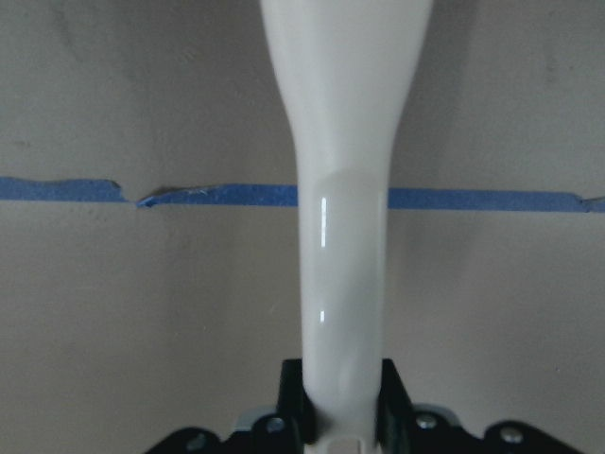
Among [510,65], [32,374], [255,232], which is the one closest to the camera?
[510,65]

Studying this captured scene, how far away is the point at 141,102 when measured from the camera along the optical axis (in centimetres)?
15.0

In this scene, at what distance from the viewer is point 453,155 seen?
171 mm

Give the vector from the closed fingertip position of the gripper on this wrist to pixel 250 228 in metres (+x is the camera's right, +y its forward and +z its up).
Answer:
(-0.034, 0.022, 0.058)

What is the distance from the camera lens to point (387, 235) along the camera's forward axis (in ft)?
0.62

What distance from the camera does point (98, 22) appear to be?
0.14 meters

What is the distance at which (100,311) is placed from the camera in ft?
0.67

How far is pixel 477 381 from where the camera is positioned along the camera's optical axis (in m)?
0.26

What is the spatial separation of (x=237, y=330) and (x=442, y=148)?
5.03 inches

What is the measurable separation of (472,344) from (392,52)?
0.18m

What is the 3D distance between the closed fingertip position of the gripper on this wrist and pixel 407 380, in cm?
10.7

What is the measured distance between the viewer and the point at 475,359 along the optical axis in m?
0.25

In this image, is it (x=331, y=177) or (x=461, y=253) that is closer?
(x=331, y=177)

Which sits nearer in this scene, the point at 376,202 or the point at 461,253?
the point at 376,202

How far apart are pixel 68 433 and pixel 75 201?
0.16 meters

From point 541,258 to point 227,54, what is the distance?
16.6 cm

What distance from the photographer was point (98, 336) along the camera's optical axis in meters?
0.21

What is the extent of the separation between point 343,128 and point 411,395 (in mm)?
201

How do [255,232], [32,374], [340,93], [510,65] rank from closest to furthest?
1. [340,93]
2. [510,65]
3. [255,232]
4. [32,374]

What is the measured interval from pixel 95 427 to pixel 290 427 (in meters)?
0.20

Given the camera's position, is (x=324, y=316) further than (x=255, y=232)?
No

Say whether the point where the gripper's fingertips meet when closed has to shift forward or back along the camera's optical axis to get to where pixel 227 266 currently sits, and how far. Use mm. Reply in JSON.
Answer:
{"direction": "forward", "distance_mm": 33}

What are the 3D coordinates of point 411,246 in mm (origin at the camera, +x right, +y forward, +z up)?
(48, 195, -8)

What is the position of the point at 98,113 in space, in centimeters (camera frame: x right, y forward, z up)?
(-7.0, 15.1, 4.0)

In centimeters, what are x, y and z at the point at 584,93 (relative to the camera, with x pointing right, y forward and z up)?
(10.3, 16.0, 5.0)

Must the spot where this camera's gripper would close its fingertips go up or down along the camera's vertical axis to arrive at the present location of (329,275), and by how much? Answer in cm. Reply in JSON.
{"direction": "up", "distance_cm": 4.4}

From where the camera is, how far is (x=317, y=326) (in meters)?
0.13
